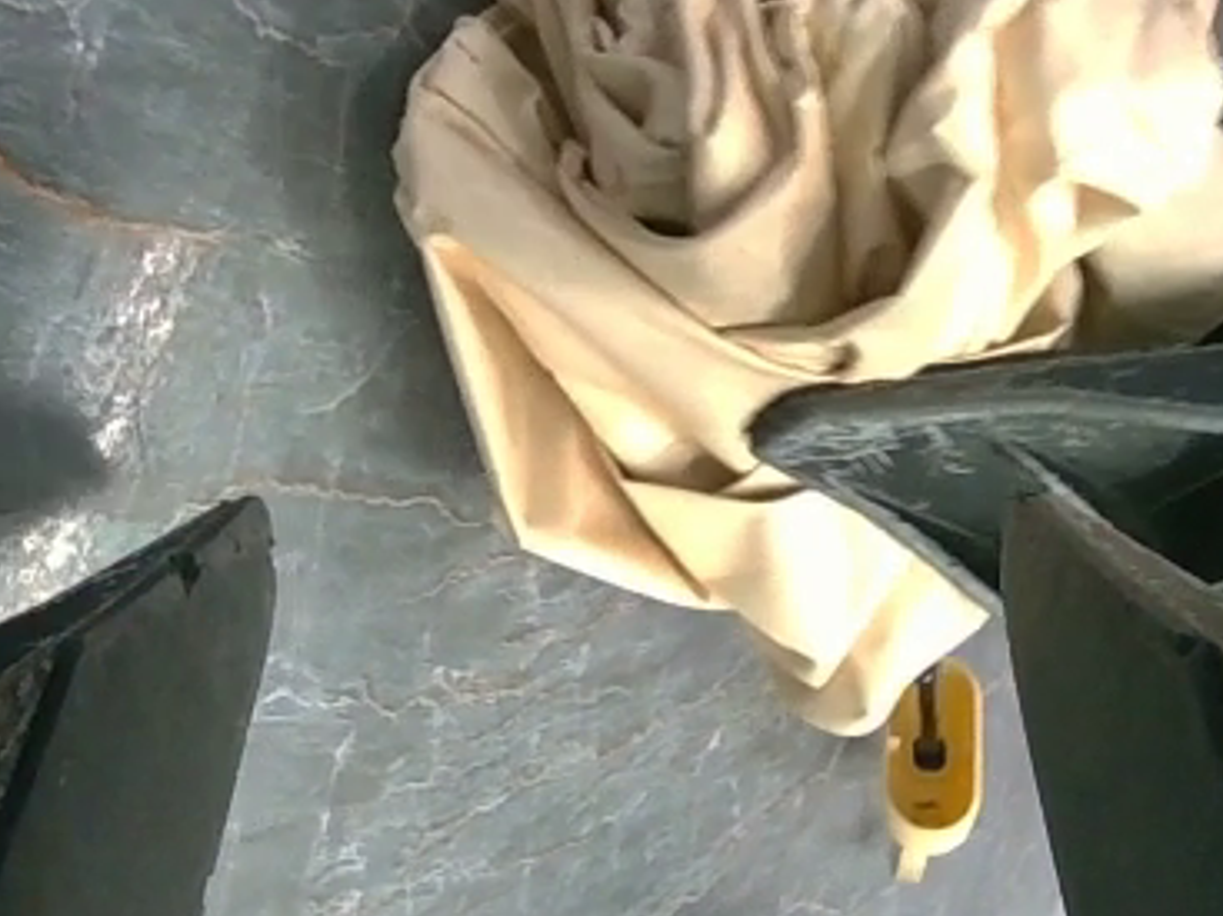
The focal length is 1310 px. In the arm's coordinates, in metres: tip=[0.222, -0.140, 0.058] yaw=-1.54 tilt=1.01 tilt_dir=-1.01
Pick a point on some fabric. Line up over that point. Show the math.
Fabric: pixel (851, 104)
Spot straight below the gripper: (326, 418)
Error right in the image ~ 0.027 m
Error up in the image ~ 0.046 m
Image right, in the arm's axes = (cos(yaw), sin(yaw)) = (cos(-1.54), sin(-1.54)) = (0.031, -1.000)
Image up, in the arm's axes = (-sin(yaw), cos(yaw)) = (1.000, 0.031)
Move = error right * image right + error up * image up = 0.027 * (0.031, -1.000) + 0.046 * (1.000, 0.031) = (0.047, -0.026) m
Target = tip + move = (0.222, -0.140) + (0.047, -0.026) = (0.269, -0.166) m
Length of the move = sqrt(0.047**2 + (-0.026)**2) = 0.054 m
Lined up before the move (within 0.02 m)? 0.054 >= 0.02, so no
